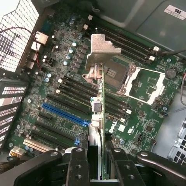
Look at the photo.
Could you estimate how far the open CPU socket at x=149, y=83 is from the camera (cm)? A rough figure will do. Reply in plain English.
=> The distance from the camera to the open CPU socket at x=149, y=83 is 32 centimeters.
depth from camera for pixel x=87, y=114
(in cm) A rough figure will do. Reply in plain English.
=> Pixel x=87, y=114 sits 31 centimeters from the camera.
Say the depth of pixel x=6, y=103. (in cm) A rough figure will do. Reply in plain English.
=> From the viewpoint of this photo, pixel x=6, y=103 is 24 centimeters away.
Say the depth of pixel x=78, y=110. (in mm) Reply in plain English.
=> Pixel x=78, y=110 is at a depth of 308 millimeters.
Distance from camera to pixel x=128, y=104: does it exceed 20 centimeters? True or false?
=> true
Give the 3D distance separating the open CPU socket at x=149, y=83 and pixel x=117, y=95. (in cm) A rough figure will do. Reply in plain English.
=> The direct distance between the open CPU socket at x=149, y=83 and pixel x=117, y=95 works out to 7 centimeters.
